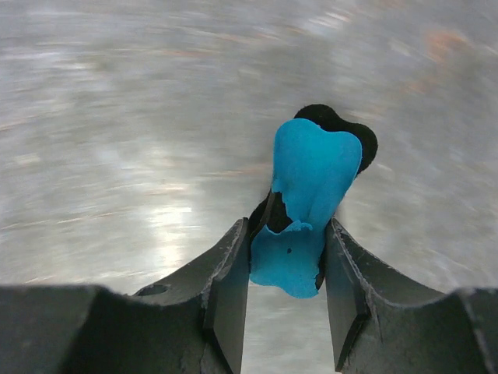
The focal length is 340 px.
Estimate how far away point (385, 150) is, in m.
0.17
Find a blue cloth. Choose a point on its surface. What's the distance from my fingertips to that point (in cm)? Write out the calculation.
Where the fingertips would meet: at (287, 226), depth ≈ 15.0 cm
Blue cloth: at (317, 155), depth ≈ 12.6 cm
Ahead = object depth − fingertip depth = 12.6 − 15.0 = -2.4 cm
Right of the fingertips ≈ 1.1 cm
Down from the fingertips ≈ -2.9 cm
Distance = √(ahead² + right² + down²) = √((-2.4)² + 1.1² + (-2.9)²) = 3.9 cm
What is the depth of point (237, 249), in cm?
10.5
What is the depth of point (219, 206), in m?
0.17
